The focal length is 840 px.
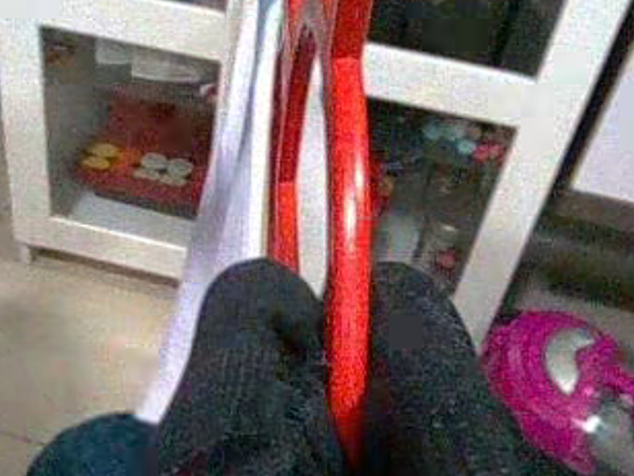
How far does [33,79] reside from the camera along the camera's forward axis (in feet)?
3.252

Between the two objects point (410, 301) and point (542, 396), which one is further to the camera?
point (542, 396)

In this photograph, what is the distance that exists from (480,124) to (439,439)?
3.113 feet

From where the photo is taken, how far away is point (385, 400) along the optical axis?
0.072 metres

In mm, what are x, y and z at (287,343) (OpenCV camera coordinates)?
(-3, 9, 74)

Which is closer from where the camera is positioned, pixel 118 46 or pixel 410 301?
pixel 410 301

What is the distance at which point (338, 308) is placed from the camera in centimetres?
7.8

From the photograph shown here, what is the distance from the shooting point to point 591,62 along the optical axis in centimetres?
88.3

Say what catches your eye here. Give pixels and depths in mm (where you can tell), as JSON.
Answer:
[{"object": "pink vacuum", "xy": [589, 402], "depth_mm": 944}, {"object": "red hanger", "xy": [344, 145]}]

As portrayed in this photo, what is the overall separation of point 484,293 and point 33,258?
2.075 ft

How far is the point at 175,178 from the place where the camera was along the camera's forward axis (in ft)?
3.912

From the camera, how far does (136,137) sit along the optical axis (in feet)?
4.012

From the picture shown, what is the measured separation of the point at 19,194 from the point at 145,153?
0.653ft

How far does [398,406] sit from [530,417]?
3.021 feet

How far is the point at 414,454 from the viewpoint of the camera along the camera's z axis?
0.066m

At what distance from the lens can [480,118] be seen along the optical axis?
0.943 meters

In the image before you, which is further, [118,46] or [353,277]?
[118,46]

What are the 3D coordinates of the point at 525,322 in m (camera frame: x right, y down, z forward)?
(0.251, 0.102, 1.028)
